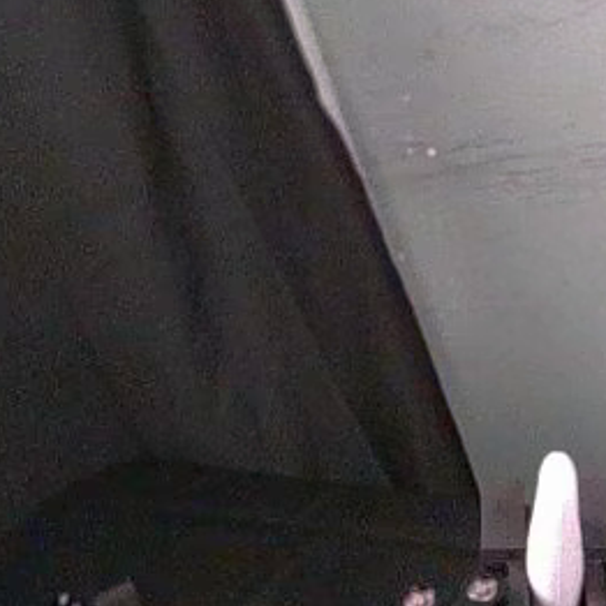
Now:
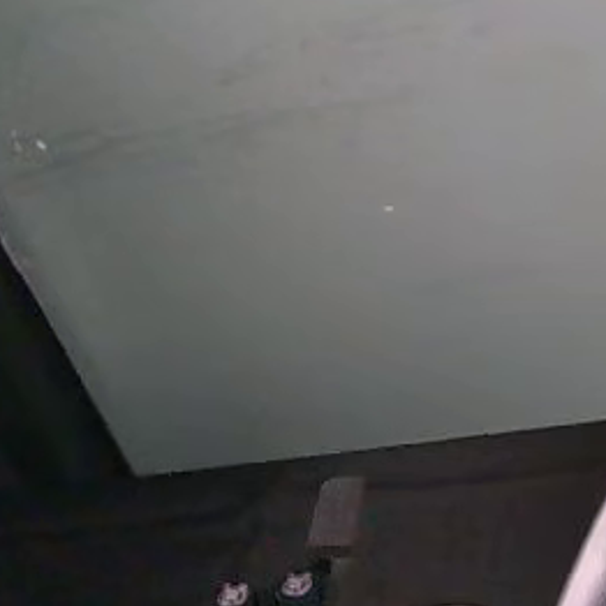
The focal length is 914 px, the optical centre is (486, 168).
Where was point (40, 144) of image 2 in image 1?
[430, 151]
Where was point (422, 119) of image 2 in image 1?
out of view
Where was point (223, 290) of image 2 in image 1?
[585, 314]
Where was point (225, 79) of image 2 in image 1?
out of view
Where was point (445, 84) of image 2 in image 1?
out of view
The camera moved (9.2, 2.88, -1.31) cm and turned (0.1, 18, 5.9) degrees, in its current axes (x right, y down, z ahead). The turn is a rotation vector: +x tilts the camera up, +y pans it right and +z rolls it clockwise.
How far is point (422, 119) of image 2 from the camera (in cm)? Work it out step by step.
Same point in image 1: out of view, so can't triangulate
Estimated depth: about 80.5 cm
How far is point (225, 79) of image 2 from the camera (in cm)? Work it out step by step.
Same point in image 1: out of view, so can't triangulate
Estimated depth: about 82.5 cm
